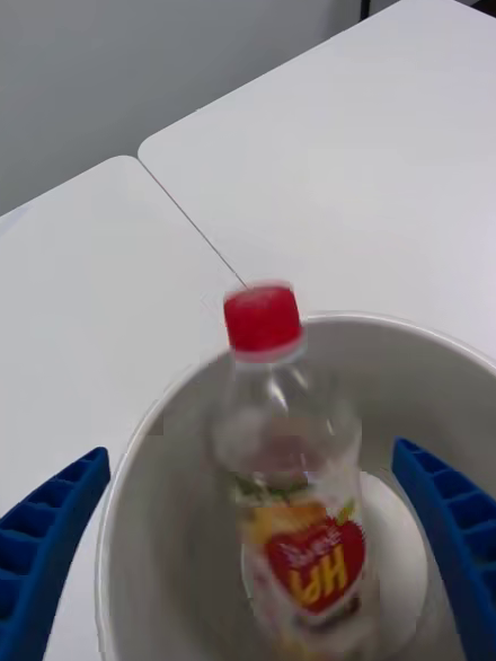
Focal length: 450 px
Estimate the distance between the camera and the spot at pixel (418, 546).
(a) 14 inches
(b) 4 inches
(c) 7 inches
a
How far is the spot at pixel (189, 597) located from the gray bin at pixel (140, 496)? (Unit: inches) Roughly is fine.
3 inches
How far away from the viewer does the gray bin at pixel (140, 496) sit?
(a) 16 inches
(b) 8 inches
b
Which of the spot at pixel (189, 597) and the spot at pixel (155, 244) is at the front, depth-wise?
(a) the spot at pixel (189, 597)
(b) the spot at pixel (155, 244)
a
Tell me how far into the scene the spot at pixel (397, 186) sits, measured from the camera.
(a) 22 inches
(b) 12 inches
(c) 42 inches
a
